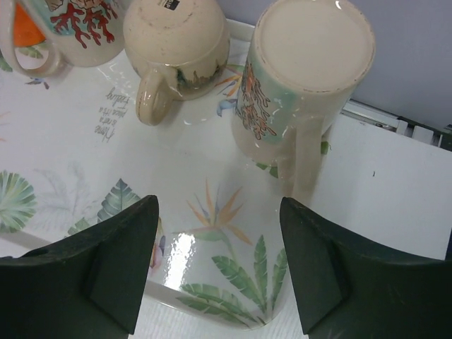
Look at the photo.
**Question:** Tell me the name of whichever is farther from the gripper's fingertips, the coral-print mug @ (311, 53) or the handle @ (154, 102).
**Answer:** the handle

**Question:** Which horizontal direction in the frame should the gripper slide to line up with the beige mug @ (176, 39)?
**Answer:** left

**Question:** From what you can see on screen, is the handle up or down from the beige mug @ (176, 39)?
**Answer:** down

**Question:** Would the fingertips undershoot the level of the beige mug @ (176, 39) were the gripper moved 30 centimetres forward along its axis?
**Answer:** no

